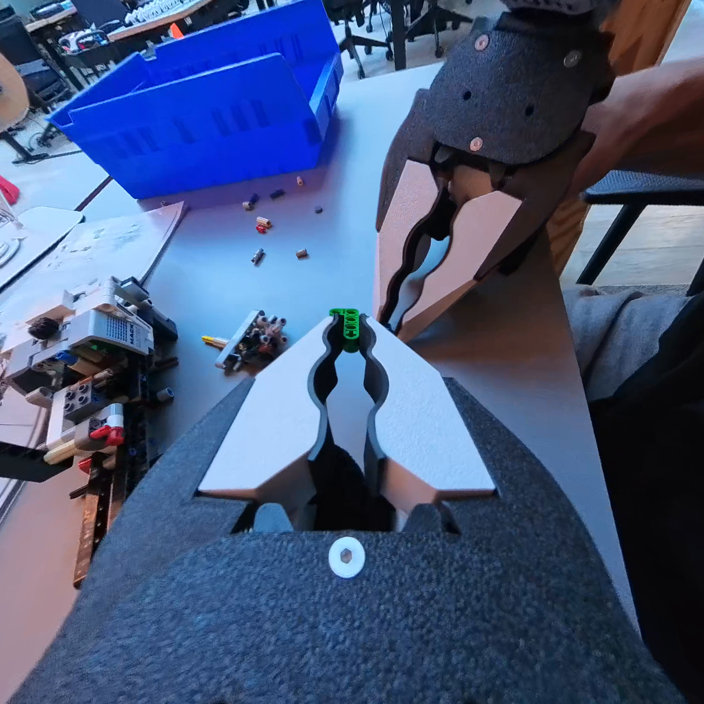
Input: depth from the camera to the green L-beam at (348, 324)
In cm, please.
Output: 14.0cm
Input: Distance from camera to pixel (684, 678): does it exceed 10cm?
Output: yes
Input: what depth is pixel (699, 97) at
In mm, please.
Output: 156mm
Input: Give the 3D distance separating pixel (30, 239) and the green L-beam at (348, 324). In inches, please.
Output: 20.8in
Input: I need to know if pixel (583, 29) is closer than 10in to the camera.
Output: yes
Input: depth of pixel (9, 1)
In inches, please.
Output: 157.2in
